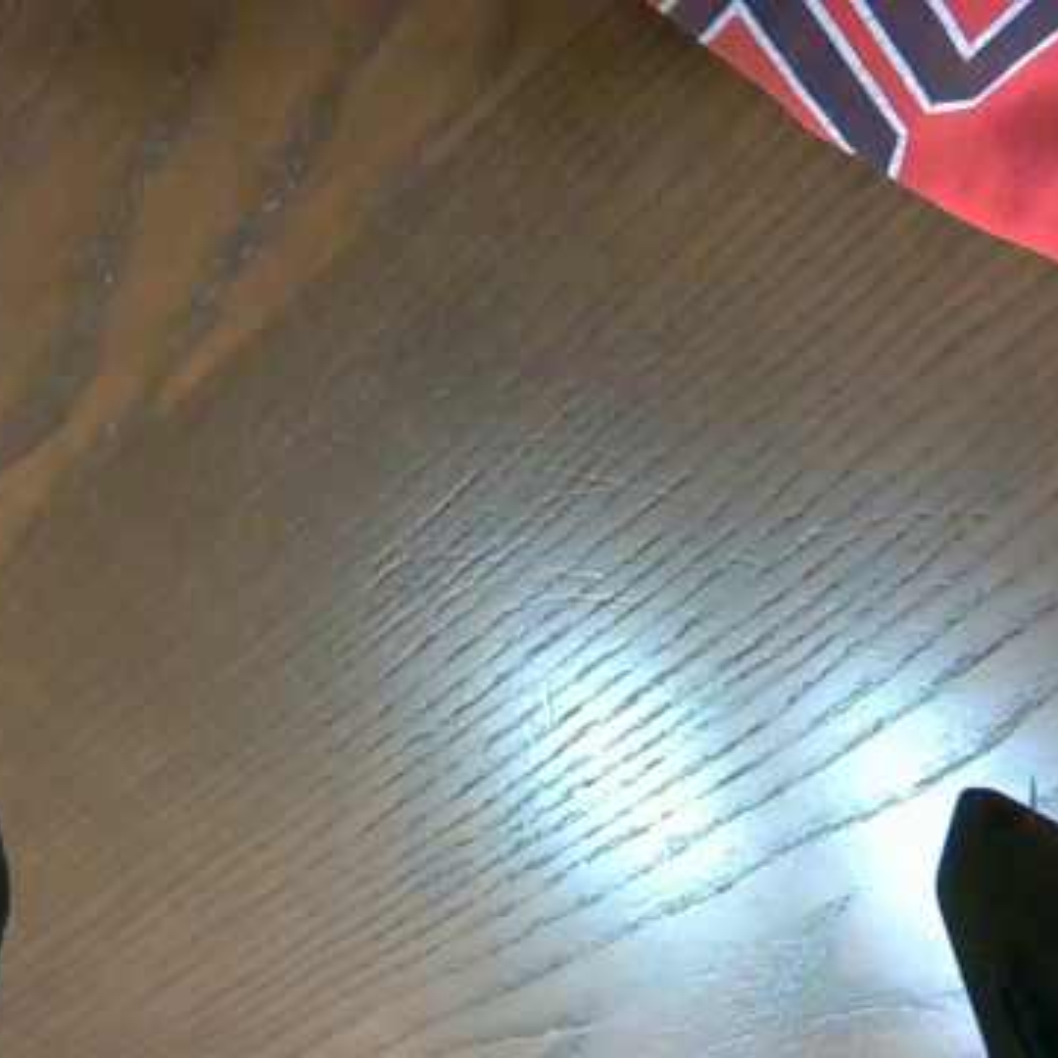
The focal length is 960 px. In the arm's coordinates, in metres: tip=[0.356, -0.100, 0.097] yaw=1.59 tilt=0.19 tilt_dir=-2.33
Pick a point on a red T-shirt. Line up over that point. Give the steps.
Red T-shirt: pixel (1044, 113)
Going straight down, the gripper lands at: (538, 539)
Gap right in the image ≈ 0.081 m
Gap up in the image ≈ 0.080 m
Image right, in the arm's axes = (cos(yaw), sin(yaw)) = (cos(1.59), sin(1.59)) = (-0.019, 1.000)
Image up, in the arm's axes = (-sin(yaw), cos(yaw)) = (-1.000, -0.019)
Move = gap right × image right + gap up × image up = 0.081 × (-0.019, 1.000) + 0.080 × (-1.000, -0.019) = (-0.082, 0.079) m
Target = tip + move = (0.356, -0.100) + (-0.082, 0.079) = (0.274, -0.021) m
Length of the move = √((-0.082)² + 0.079²) = 0.114 m
Lined up already (within 0.02 m)? 0.114 ≥ 0.02, so no
